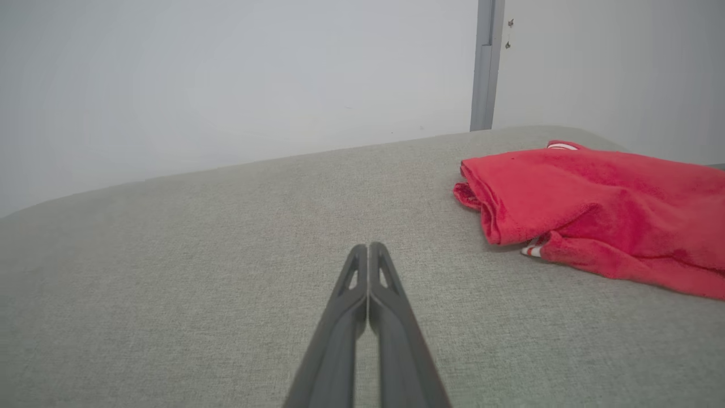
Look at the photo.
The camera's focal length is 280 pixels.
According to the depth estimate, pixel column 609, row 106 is 65.6 cm from the camera.
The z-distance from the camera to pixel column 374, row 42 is 54.2 cm.
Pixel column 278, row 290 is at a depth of 22.5 cm.
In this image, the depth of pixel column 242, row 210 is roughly 33.3 cm.
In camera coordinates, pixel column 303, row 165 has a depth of 41.4 cm.
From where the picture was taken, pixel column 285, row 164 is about 43.1 cm away.
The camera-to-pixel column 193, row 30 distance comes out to 51.3 cm.
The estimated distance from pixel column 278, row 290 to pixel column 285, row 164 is 25.0 cm.
